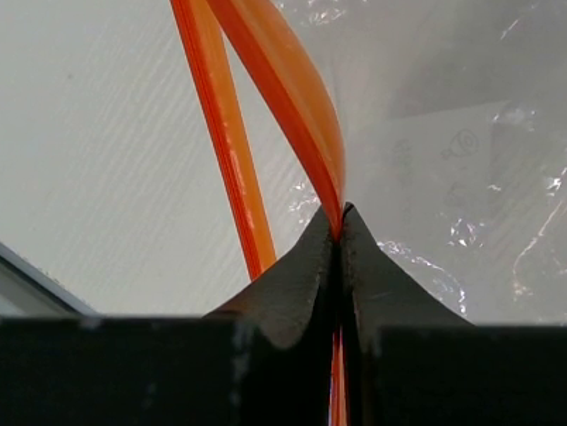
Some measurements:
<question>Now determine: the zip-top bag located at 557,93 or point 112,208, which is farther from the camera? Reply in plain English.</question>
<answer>Of the zip-top bag located at 557,93 and point 112,208, the one sitting further away is point 112,208.</answer>
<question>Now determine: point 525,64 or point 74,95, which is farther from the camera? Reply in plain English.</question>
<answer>Of point 525,64 and point 74,95, the one sitting further away is point 74,95.</answer>
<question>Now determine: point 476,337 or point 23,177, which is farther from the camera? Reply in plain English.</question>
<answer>Of point 476,337 and point 23,177, the one sitting further away is point 23,177.</answer>
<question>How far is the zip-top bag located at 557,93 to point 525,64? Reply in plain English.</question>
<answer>A string stretched from the zip-top bag located at 557,93 to point 525,64 would measure 20 mm.</answer>
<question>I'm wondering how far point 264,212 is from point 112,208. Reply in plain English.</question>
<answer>The real-world distance between point 112,208 and point 264,212 is approximately 81 mm.</answer>
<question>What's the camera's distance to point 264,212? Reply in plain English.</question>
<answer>The range from the camera to point 264,212 is 281 mm.</answer>
